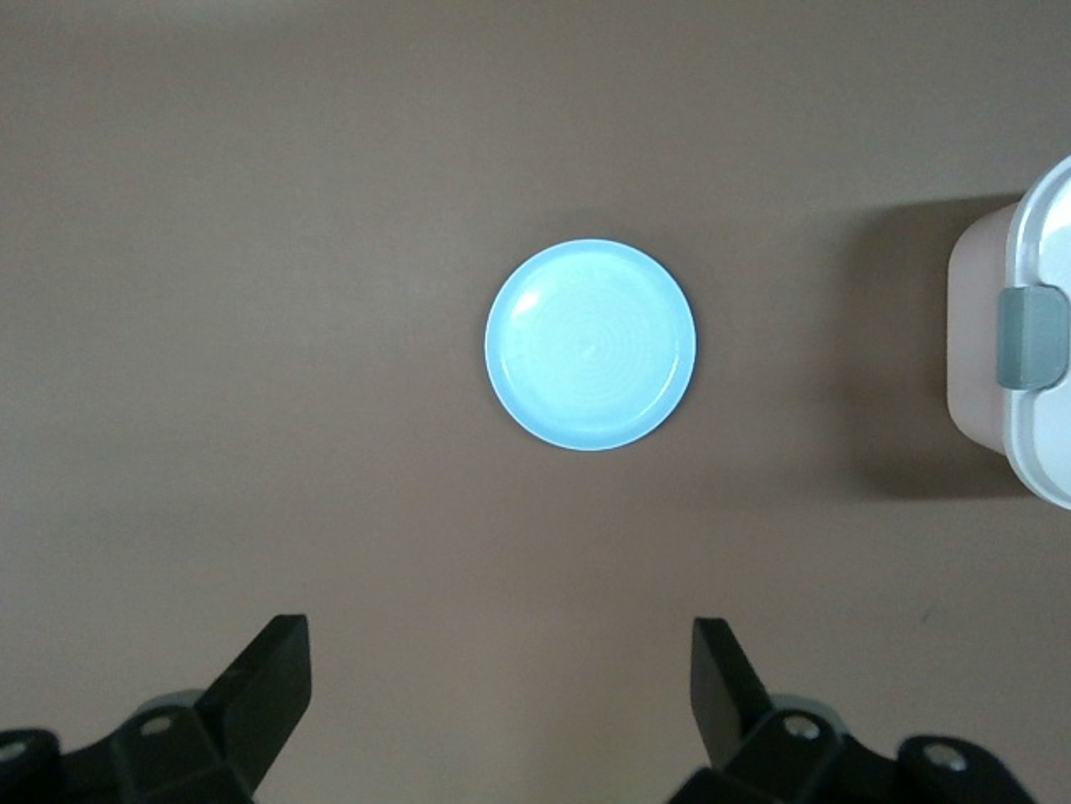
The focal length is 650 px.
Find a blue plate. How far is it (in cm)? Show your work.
Pixel: (589, 347)
Endpoints: (486, 345), (695, 345)
Size in the image = 695 - 486 = 209 px
Physical size ~ 18.6 cm
Distance from the camera = focal length * physical size / size in the image = 650 * 18.6 / 209 = 57.8 cm
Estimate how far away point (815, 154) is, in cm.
55.0
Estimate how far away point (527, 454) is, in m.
0.611
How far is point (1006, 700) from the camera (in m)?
0.593
